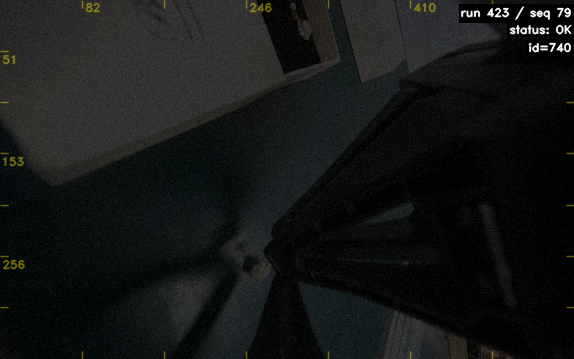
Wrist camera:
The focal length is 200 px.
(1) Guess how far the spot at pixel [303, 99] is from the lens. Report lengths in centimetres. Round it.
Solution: 15cm
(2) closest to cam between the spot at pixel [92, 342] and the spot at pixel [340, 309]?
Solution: the spot at pixel [92, 342]
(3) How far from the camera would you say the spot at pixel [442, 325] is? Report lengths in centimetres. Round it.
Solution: 7cm
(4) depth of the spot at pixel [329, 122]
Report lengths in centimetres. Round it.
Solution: 18cm
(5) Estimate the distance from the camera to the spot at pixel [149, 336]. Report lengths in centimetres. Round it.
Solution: 7cm
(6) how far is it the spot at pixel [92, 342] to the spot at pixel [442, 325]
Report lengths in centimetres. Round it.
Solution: 11cm
